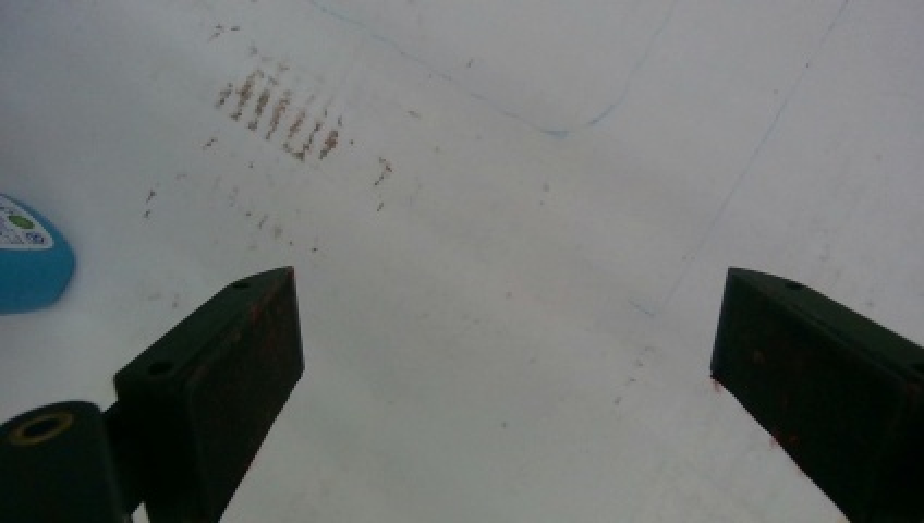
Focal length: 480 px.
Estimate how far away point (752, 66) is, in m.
0.25
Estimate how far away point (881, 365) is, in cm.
6.0
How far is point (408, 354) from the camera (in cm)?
25.4
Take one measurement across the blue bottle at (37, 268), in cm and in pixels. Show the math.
Physical span ≈ 5.5 cm
Opposite edges: (37, 212), (37, 308)
Span in the image = 308 - 212 = 96 px
